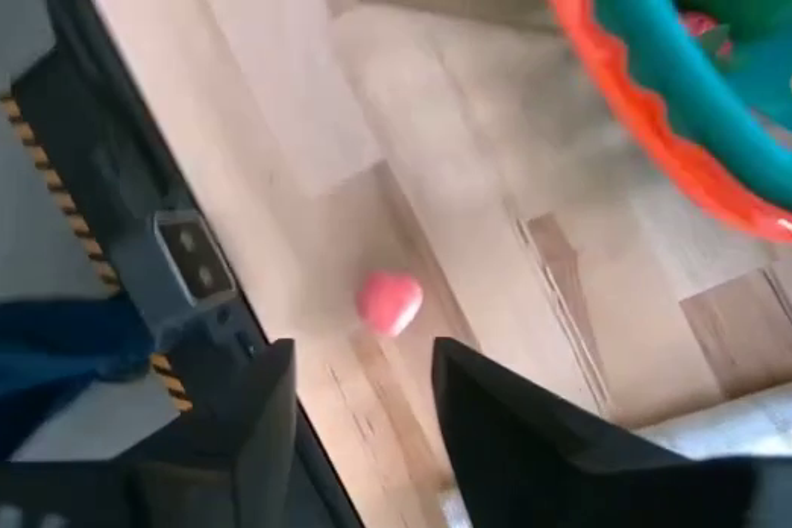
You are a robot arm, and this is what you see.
1. Judged from the camera's view, is the sentence 'the tupperware @ 678,138 is not on the gripper's right' true or false?
1. false
2. true
1. false
2. To avoid crossing, the arm entering from the image's right edge should take which object, the tupperware @ 678,138 or the black bracket @ 185,263?
1. the tupperware
2. the black bracket
1. the tupperware
3. If the image were cropped to keep only x < width / 2, would the black bracket @ 185,263 be cut out?
1. no
2. yes
1. no
4. If you scatter-plot the objects' pixel coordinates on matplotlib's default y-up axes without inverting them, which of the black bracket @ 185,263 or the tupperware @ 678,138 is plotted higher?
1. the tupperware
2. the black bracket
2. the black bracket
